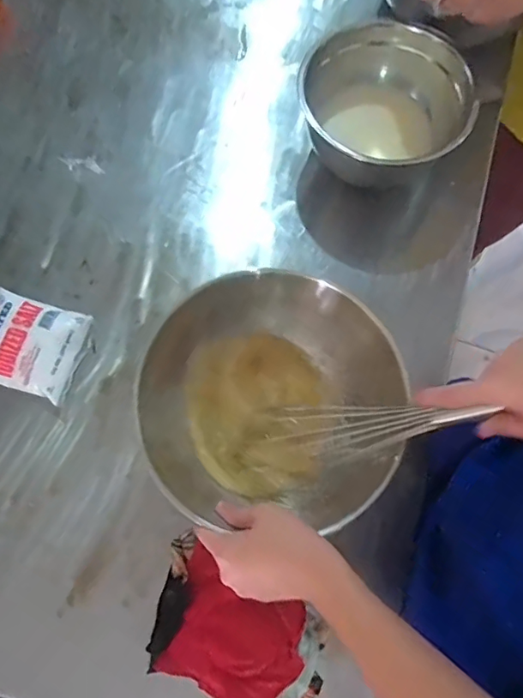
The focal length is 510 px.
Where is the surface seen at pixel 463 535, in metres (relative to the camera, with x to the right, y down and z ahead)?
(0.171, 0.158, 0.431)

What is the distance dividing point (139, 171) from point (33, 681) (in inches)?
21.40

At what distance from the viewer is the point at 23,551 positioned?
0.492 m

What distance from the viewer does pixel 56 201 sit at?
60.0cm

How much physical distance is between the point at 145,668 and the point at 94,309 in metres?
0.361

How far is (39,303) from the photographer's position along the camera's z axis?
554mm

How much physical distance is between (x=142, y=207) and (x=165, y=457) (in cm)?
31.5

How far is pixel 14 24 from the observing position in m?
0.682

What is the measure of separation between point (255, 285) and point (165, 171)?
0.800 feet

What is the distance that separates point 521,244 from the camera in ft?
4.484

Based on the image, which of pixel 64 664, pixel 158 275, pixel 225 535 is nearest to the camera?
pixel 225 535

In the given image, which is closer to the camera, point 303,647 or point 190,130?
point 303,647

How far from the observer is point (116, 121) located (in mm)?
647

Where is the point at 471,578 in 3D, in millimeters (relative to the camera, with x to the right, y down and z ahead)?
(166, 181, 402)

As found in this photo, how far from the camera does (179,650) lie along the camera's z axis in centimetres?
47.0

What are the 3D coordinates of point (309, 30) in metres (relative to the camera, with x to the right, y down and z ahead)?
(0.064, -0.429, 0.678)

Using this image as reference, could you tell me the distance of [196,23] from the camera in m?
0.678

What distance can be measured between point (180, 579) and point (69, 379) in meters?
0.231

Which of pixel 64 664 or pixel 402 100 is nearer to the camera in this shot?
pixel 64 664

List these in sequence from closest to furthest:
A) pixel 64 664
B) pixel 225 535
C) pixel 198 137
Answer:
pixel 225 535
pixel 64 664
pixel 198 137

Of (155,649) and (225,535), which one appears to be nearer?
(225,535)

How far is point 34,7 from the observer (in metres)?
0.687

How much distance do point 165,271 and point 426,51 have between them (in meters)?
0.389
